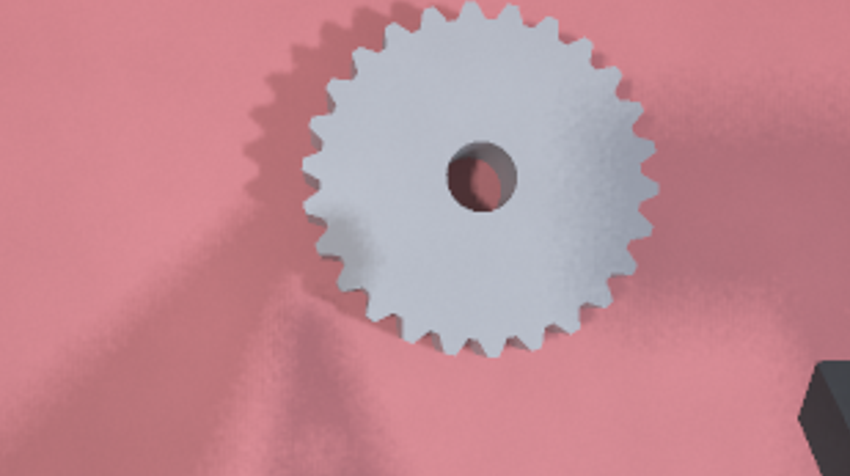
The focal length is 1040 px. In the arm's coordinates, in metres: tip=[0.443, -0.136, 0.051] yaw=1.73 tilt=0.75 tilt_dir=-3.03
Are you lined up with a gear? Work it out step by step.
Gear: at (504, 125)
Spot straight below the gripper: (364, 359)
Gap right in the picture ≈ 0.023 m
Gap up in the picture ≈ 0.037 m
Picture right, in the arm's axes = (cos(yaw), sin(yaw)) = (cos(1.73), sin(1.73)) = (-0.159, 0.987)
Picture up, in the arm's axes = (-sin(yaw), cos(yaw)) = (-0.987, -0.159)
Move = gap right × picture right + gap up × picture up = 0.023 × (-0.159, 0.987) + 0.037 × (-0.987, -0.159) = (-0.040, 0.017) m
Target = tip + move = (0.443, -0.136) + (-0.040, 0.017) = (0.403, -0.119) m
Distance to move = √((-0.040)² + 0.017²) = 0.043 m
Lined up (within 0.02 m)? 0.043 ≥ 0.02, so no
